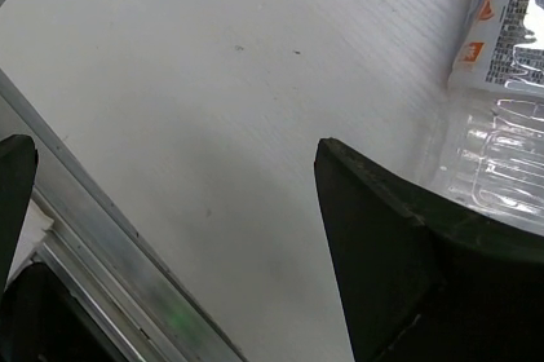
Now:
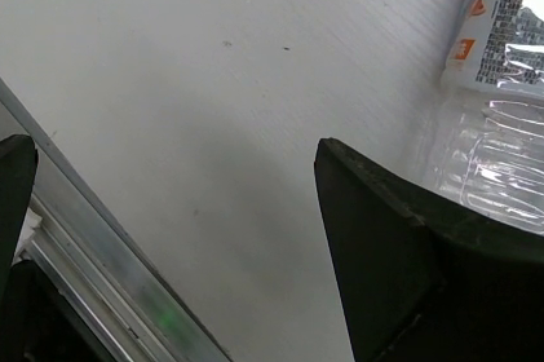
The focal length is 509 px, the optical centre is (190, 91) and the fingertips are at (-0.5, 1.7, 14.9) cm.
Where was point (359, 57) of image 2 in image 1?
[368, 61]
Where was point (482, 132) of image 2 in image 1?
[491, 131]
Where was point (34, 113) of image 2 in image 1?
[45, 117]
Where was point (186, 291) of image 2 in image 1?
[198, 291]
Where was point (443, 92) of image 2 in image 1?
[451, 93]
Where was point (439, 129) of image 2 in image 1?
[449, 129]
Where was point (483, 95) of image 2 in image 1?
[492, 95]
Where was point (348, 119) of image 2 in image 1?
[357, 121]
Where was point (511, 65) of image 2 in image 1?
[518, 66]
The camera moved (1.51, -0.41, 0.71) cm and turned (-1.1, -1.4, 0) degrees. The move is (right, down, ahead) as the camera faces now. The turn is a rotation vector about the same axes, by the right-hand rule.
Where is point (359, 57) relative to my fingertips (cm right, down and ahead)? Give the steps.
In image 1: (368, 61)
Lens distortion: small
Corrected for the turn = (368, 61) rotated by (1.1, 1.4, 0) degrees = (382, 51)
Shift in x = 382 - 359 = 23 px
Pixels from centre = 382 - 190 = 192 px
Depth = (focal length · move right - pixels from centre · move ahead) / shift = (509 · 1.51 - 192 · 0.71) / 23 = (768.59 - 136.32) / 23 = 632.27 / 23 = 27.5 cm
Right of the camera = (x - centre x) · depth / focal length = (359 - 190) · 27.5 / 509 = 9.1 cm
Down from the camera = (y - centre y) · depth / focal length = (57 - 91) · 27.5 / 509 = -1.8 cm
Offset = (right, down, depth) - fingertips = (9.1, -1.8, 27.5) - (-0.5, 1.7, 14.9) = (9.6, -3.5, 12.6) cm
Would the fingertips close on that exact spot? no
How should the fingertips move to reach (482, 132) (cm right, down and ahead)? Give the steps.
In image 1: (491, 131)
Lens distortion: small
Corrected for the turn = (491, 131) rotated by (1.1, 1.4, 0) degrees = (508, 122)
Shift in x = 508 - 482 = 26 px
Pixels from centre = 508 - 190 = 318 px
Depth = (focal length · move right - pixels from centre · move ahead) / shift = (509 · 1.51 - 318 · 0.71) / 26 = (768.59 - 225.78) / 26 = 542.81 / 26 = 20.9 cm
Right of the camera = (x - centre x) · depth / focal length = (482 - 190) · 20.9 / 509 = 12.0 cm
Down from the camera = (y - centre y) · depth / focal length = (132 - 91) · 20.9 / 509 = 1.7 cm
Offset = (right, down, depth) - fingertips = (12.0, 1.7, 20.9) - (-0.5, 1.7, 14.9) = (12.5, 0.0, 6.0) cm
Would the fingertips close on that exact spot? no
